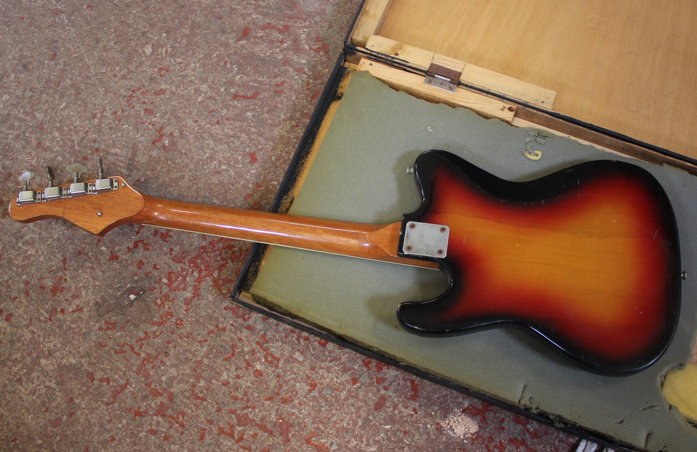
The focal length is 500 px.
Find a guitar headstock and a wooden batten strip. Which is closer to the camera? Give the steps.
Guitar headstock: pixel (78, 200), depth ≈ 76.4 cm
Wooden batten strip: pixel (465, 70), depth ≈ 90.2 cm
Compare the depths: 76.4 < 90.2
Closer: guitar headstock
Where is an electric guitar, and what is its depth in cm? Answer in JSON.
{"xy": [483, 248], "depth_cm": 74.6}
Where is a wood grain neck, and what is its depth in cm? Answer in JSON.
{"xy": [279, 228], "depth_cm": 77.2}
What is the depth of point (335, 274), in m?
0.820
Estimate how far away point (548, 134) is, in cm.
88.3
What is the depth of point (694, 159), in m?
0.856
